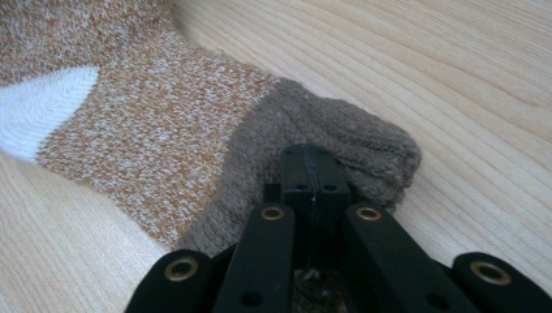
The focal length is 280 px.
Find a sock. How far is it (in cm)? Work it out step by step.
Position in the image: (163, 131)
Opposite edges: (135, 220), (225, 55)
Apparent span = √((225 − 135)² + (220 − 55)²) = 188 px
Actual span ≈ 9.4 cm
Depth = focal length × actual span / apparent span = 280 × 9.4 / 188 = 14.0 cm
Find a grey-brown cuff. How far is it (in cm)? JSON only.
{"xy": [345, 137], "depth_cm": 10.9}
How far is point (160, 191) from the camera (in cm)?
11.4
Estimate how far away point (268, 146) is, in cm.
11.0
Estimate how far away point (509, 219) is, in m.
0.119
